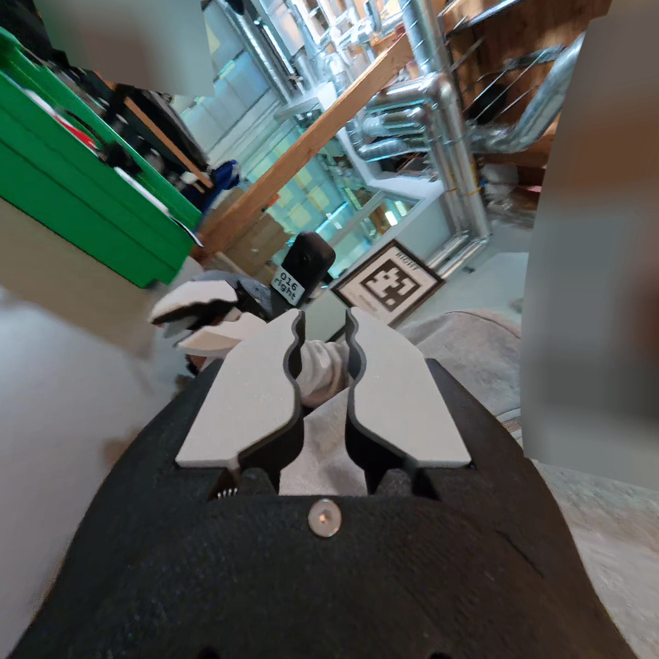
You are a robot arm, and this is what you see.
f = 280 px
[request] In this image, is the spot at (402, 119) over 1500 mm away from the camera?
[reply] Yes
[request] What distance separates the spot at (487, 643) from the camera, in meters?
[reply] About 0.04 m from the camera.
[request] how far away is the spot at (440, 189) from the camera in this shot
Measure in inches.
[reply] Around 124 in.
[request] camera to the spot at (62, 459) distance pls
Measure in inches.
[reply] I'd estimate 7 in.
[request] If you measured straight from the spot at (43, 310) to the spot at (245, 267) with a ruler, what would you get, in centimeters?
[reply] The distance is about 450 cm.
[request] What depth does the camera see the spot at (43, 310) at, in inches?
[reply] Somewhere near 9 in.
